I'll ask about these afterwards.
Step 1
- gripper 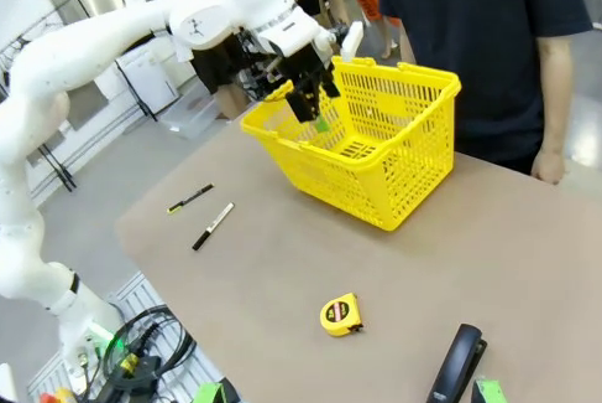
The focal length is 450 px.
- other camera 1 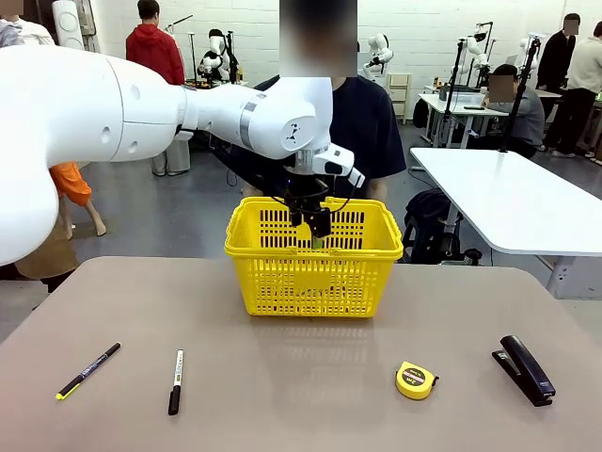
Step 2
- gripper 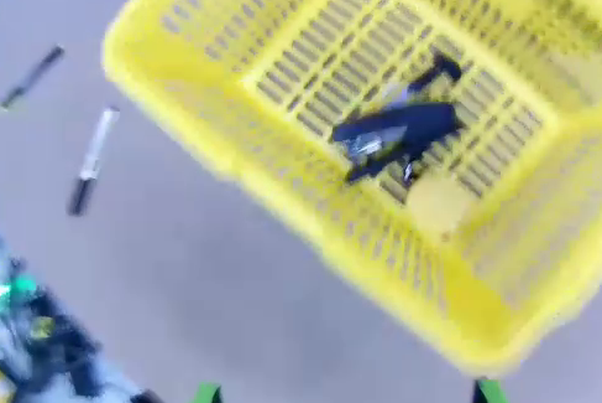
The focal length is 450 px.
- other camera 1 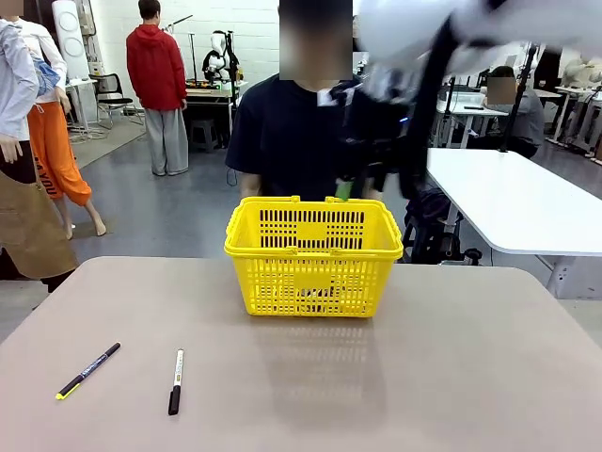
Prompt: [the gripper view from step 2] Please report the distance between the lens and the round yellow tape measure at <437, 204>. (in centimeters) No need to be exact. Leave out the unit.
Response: 43

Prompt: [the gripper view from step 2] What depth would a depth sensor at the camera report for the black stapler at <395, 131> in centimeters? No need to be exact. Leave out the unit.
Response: 39

